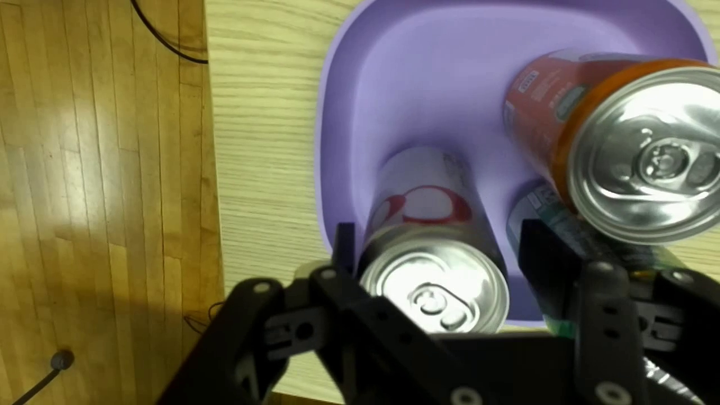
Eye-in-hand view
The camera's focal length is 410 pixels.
Is the purple tray at pixel (427, 84) further back in the scene than the silver Coke can at pixel (422, 197)? Yes or no?
Answer:
yes
Find the depth of the orange can at pixel (641, 163). Tell me briefly.
Answer:
Somewhere near 121 mm.
Seen from the camera, which is farther off, point (640, 207) or point (511, 136)? Tell me briefly.
Answer:
Point (511, 136) is more distant.
